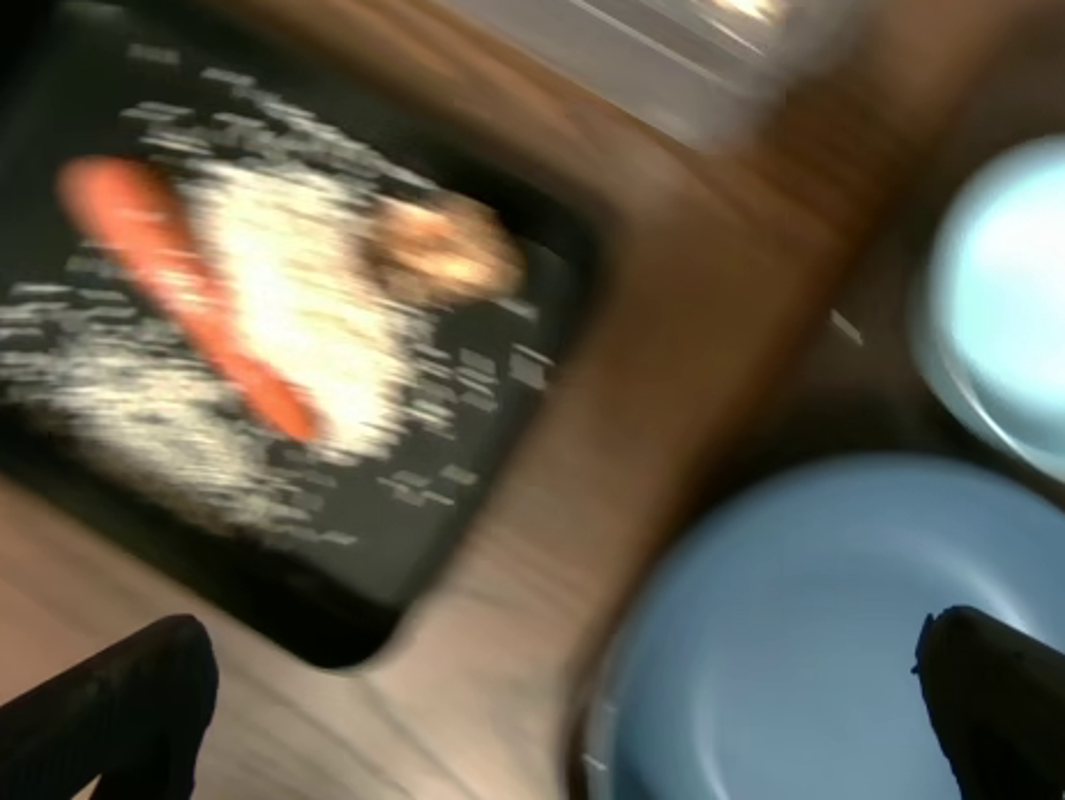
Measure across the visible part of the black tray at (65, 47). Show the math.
Physical size ≈ 20.7 cm
Edge pixels: (58, 502), (323, 70)
Apparent size = √((323 − 58)² + (502 − 70)²) = 507 px
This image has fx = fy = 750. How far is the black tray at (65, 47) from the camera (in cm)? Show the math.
Distance from the camera = focal length × physical size / apparent size = 750 × 20.7 / 507 = 30.6 cm
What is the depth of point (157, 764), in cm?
8.3
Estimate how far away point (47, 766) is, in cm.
6.6
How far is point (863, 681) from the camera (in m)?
0.29
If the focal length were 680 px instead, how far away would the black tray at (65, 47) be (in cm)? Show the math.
Distance from the camera = focal length × physical size / apparent size = 680 × 20.7 / 507 = 27.8 cm
